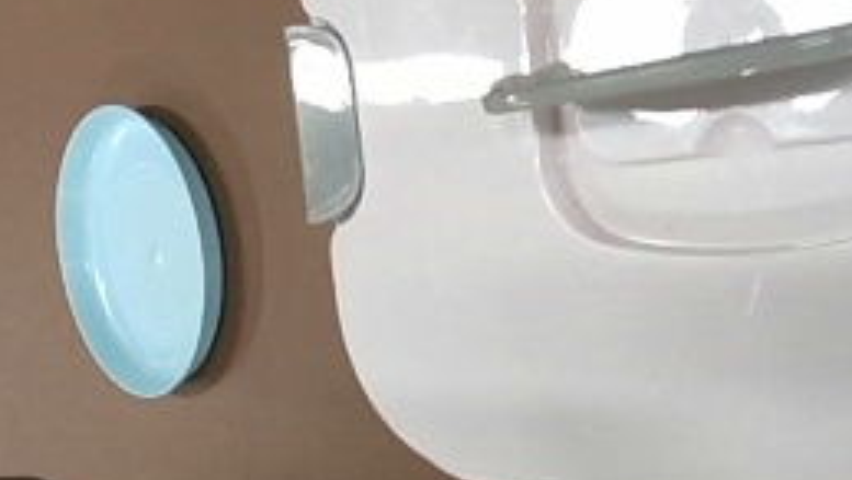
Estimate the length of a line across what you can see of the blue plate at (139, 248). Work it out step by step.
True size ≈ 18.2 cm
Edge pixels: (139, 113), (139, 396)
Size in pixels = 396 - 113 = 283 px
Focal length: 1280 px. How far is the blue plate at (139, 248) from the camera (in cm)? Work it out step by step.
Distance from the camera = focal length * true size / size in pixels = 1280 * 18.2 / 283 = 82.3 cm
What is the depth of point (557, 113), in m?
0.342
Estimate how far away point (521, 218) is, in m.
0.359
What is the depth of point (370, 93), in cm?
39.3
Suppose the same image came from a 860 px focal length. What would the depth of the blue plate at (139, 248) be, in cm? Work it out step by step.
Distance from the camera = focal length * true size / size in pixels = 860 * 18.2 / 283 = 55.3 cm
